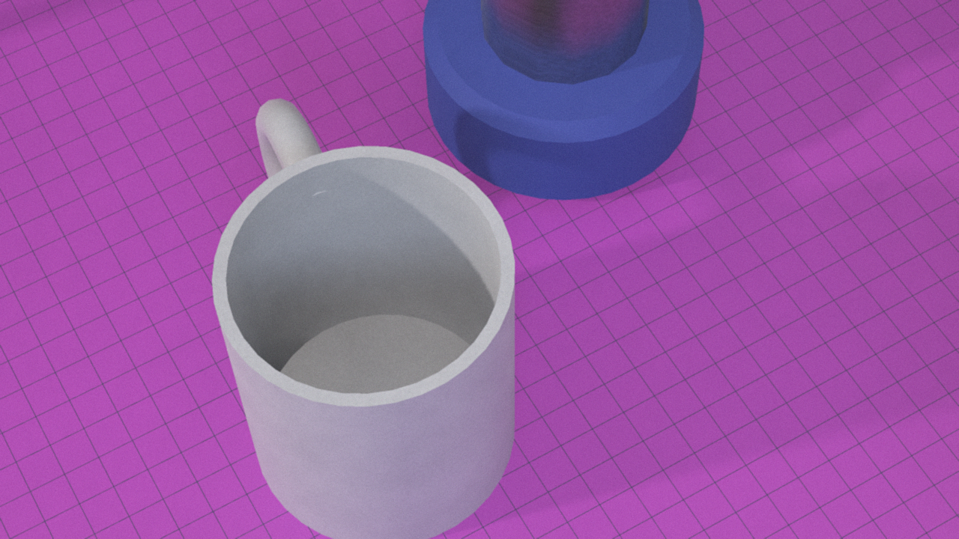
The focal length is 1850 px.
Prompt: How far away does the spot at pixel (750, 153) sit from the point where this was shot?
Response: Approximately 50.9 cm

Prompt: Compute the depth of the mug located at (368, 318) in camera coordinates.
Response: Approximately 47.9 cm

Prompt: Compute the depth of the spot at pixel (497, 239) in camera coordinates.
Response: Approximately 40.6 cm

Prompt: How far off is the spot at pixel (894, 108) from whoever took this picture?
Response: Approximately 51.6 cm

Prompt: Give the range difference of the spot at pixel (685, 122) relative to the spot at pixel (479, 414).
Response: Approximately 8.6 cm

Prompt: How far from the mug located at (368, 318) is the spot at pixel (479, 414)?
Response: Approximately 7.4 cm

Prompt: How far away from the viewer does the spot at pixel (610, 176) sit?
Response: Approximately 49.1 cm

